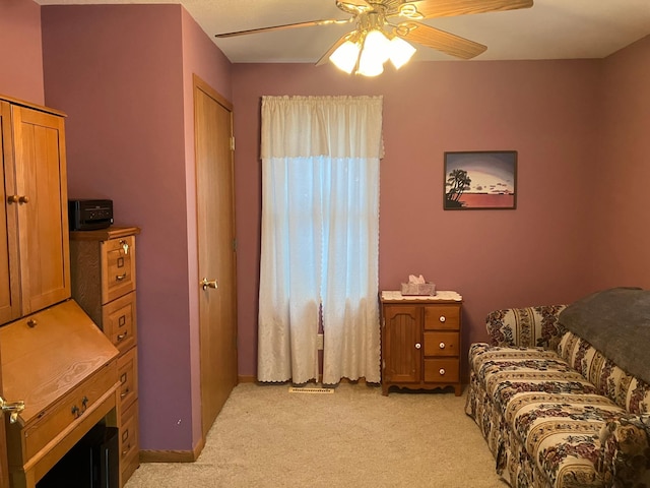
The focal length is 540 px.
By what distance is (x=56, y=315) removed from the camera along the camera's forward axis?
7.70ft

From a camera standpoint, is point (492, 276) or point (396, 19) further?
point (492, 276)

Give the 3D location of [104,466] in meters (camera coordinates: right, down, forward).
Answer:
(-0.92, 0.93, 2.26)

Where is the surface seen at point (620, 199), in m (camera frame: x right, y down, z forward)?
(2.05, -0.31, 3.76)

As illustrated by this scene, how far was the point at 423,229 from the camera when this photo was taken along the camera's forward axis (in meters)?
4.15

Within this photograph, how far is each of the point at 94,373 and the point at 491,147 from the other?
3.13 meters

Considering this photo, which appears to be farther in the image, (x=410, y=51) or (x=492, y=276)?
(x=492, y=276)

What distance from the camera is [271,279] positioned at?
4.11 meters

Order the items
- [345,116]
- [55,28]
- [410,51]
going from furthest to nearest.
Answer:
[345,116]
[55,28]
[410,51]

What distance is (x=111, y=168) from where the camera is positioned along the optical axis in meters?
2.90

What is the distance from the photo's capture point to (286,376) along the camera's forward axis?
13.7 ft

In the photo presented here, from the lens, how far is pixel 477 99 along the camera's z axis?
4.05 meters

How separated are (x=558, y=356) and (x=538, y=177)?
1.42 meters

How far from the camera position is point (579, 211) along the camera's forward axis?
413 centimetres

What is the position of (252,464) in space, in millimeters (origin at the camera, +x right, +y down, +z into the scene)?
(-402, 1216, 2986)

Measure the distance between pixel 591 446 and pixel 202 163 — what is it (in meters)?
2.45

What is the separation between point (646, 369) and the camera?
2459mm

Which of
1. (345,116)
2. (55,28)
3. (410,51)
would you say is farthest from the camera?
(345,116)

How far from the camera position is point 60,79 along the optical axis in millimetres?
2857

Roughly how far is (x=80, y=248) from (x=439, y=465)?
219 cm

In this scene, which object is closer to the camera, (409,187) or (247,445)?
(247,445)

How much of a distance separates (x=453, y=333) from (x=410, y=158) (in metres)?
1.34

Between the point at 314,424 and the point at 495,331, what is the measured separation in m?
1.34
